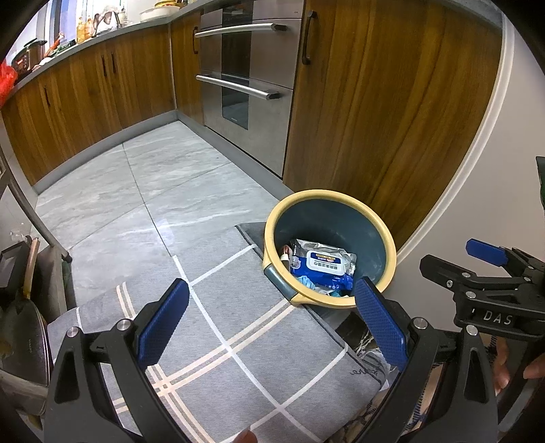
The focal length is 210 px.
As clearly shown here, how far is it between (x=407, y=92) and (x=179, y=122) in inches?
56.95

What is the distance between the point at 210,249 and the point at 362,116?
1.349ft

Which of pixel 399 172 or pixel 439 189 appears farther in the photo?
pixel 399 172

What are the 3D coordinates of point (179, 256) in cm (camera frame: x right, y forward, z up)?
(-16.4, 35.5, -6.1)

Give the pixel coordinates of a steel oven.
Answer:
(245, 85)

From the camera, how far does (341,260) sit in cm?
49.7

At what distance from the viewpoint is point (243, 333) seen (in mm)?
281

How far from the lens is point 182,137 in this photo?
3.686 feet

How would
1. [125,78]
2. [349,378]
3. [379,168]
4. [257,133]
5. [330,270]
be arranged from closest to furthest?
[349,378] → [379,168] → [330,270] → [257,133] → [125,78]

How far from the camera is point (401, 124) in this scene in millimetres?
312

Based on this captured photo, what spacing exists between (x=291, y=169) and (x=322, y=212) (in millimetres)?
231

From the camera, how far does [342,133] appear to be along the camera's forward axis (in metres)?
0.437

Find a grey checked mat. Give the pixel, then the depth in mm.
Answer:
(221, 341), 270 mm

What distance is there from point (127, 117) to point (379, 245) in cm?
149.9

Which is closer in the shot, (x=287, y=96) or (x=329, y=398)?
(x=329, y=398)

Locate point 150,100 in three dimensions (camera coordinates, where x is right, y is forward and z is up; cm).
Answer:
(-78.6, 103.7, 80.6)

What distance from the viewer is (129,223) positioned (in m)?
0.680

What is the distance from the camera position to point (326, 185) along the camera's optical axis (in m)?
0.559

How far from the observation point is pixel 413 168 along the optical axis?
337mm
